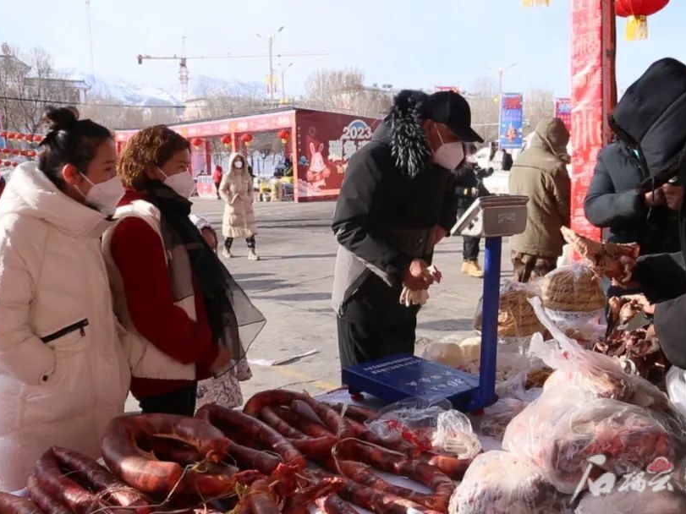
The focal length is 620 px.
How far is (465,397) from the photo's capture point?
6.57 ft

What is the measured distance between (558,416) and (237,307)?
1341mm

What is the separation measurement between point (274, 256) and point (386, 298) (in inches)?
312

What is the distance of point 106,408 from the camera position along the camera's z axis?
198 cm

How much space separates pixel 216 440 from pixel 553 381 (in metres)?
0.83

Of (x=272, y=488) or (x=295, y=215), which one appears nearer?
(x=272, y=488)

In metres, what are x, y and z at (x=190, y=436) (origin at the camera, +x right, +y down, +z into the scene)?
(-0.36, 0.43, 1.49)

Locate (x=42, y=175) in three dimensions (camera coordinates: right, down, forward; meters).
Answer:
(-0.92, -0.25, 1.93)

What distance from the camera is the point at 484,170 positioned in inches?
399

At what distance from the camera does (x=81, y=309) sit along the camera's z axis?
1926 millimetres

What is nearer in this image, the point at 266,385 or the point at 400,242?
the point at 400,242

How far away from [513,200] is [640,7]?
6.16 metres

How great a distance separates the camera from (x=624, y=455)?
124 centimetres

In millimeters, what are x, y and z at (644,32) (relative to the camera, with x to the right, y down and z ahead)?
(3468, -2580, 6999)

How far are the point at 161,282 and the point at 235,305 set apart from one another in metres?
0.39

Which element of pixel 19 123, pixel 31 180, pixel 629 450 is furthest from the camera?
pixel 19 123

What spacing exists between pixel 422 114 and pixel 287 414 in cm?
143

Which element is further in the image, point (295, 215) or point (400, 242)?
point (295, 215)

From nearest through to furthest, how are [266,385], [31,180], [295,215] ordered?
[31,180]
[266,385]
[295,215]

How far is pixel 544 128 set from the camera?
5386 mm

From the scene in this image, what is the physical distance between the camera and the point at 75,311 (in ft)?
6.28

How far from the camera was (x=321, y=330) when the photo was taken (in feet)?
20.1

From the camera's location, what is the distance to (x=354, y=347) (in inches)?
111
